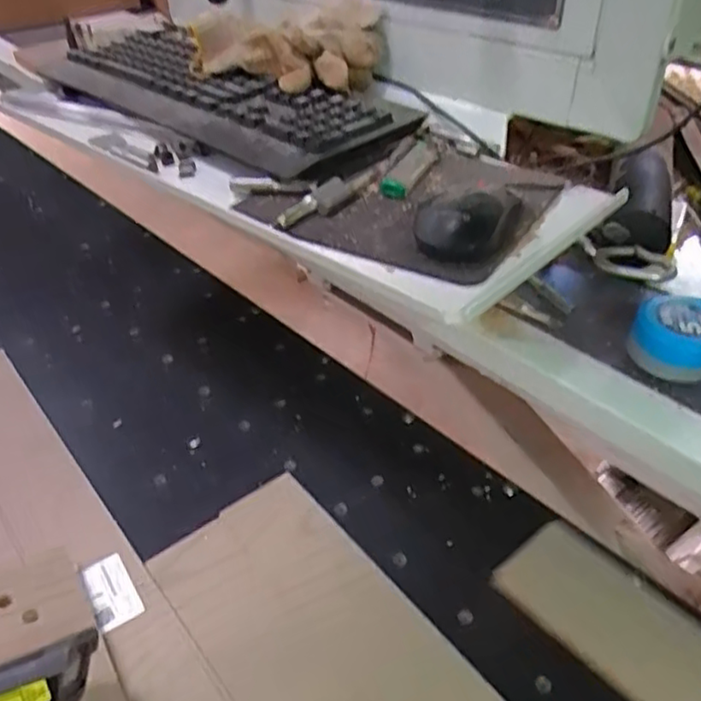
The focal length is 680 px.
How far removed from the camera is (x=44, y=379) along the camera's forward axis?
724 mm

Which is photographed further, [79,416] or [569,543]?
[79,416]

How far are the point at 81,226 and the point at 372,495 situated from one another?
0.653 m

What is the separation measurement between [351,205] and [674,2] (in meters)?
0.257

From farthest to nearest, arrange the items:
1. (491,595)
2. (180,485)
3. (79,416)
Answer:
(79,416), (180,485), (491,595)

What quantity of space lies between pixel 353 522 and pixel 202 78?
456 mm

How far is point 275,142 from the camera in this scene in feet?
1.874

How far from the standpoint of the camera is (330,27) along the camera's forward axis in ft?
2.093

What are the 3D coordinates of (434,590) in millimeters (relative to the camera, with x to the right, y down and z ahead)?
(66, 188, 525)

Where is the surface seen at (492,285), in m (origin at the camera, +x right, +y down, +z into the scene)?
(0.094, -0.043, 0.453)

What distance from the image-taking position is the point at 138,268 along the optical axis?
88.3 cm

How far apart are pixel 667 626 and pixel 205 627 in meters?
0.341

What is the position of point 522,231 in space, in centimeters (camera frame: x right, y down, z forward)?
(12.3, -8.4, 49.1)

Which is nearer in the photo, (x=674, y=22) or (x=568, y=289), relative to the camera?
(x=674, y=22)

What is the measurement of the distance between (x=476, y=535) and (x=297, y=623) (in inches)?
6.42

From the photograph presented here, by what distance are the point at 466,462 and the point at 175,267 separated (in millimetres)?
458

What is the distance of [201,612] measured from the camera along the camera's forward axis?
0.511 metres

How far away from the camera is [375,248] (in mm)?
491

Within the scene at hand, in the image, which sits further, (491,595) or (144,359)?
(144,359)

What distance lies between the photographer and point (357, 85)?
26.18 inches

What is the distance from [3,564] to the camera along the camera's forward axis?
50.8 centimetres

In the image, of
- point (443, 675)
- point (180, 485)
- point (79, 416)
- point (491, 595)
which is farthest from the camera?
point (79, 416)

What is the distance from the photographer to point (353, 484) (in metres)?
0.608
